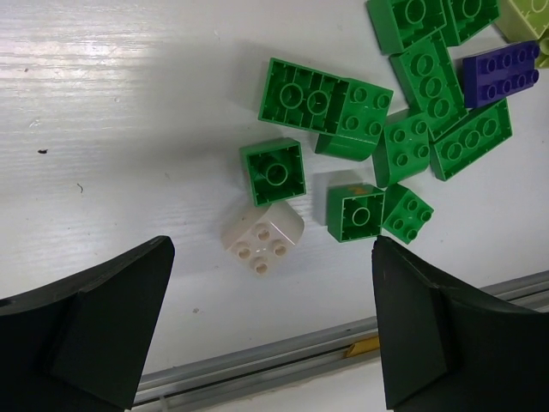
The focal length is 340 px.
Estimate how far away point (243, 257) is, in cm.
20.5
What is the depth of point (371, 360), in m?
0.299
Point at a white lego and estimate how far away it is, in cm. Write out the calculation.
Pixel: (262, 236)
Opposite edges: (239, 260), (290, 206)
Size in the image = sqrt((290 - 239)**2 + (260 - 206)**2) = 74 px
Real size ~ 4.8 cm
Depth = focal length * real size / size in the image = 340 * 4.8 / 74 = 22.1 cm
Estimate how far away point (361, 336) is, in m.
0.296
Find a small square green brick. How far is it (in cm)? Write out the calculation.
Pixel: (355, 205)
Opposite edges: (327, 213), (382, 213)
Size in the image = 382 - 327 = 55 px
Real size ~ 3.6 cm
Depth = focal length * real size / size in the image = 340 * 3.6 / 55 = 22.3 cm
